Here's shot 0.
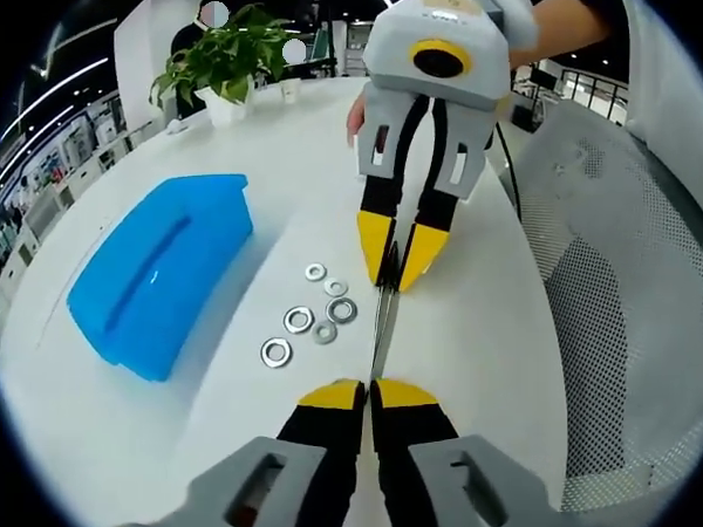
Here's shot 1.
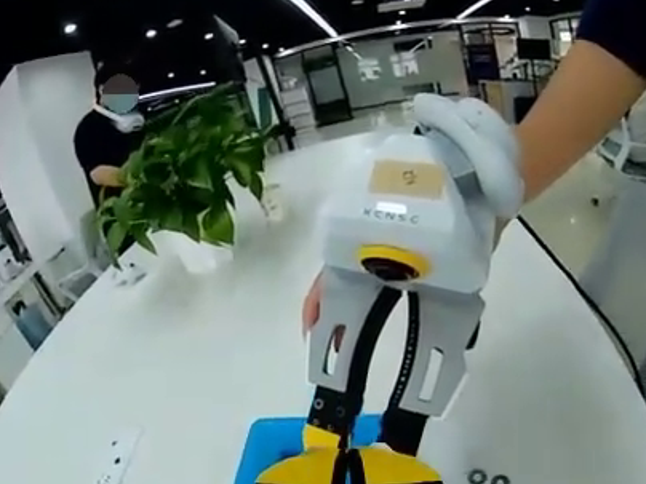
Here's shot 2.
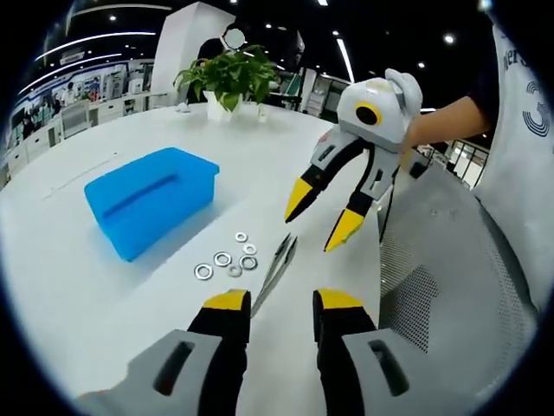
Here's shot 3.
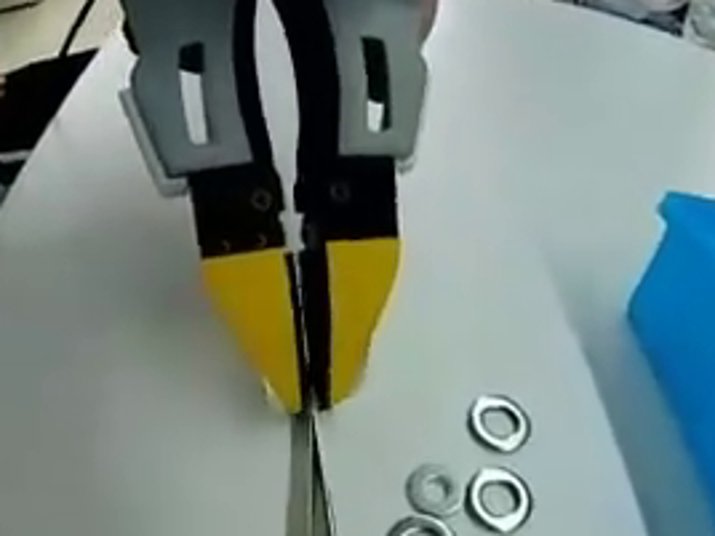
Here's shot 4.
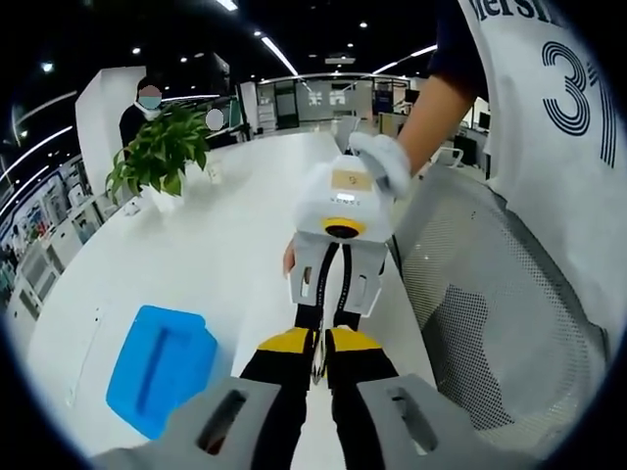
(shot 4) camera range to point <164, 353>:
7.5 in
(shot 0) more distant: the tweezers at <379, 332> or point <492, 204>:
point <492, 204>
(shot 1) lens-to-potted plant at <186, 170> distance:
21.0 in
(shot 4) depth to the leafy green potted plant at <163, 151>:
15.3 in
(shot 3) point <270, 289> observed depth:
5.5 in
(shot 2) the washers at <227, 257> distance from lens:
7.2 in
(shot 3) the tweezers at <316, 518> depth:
5.2 in
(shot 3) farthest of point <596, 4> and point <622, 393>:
point <596, 4>
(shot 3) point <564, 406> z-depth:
6.6 in
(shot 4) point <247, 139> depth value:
66.4 in
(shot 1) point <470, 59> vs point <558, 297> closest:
point <558, 297>
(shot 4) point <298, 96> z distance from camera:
196.9 in
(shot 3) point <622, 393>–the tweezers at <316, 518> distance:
4.5 in
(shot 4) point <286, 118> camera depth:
212.1 in
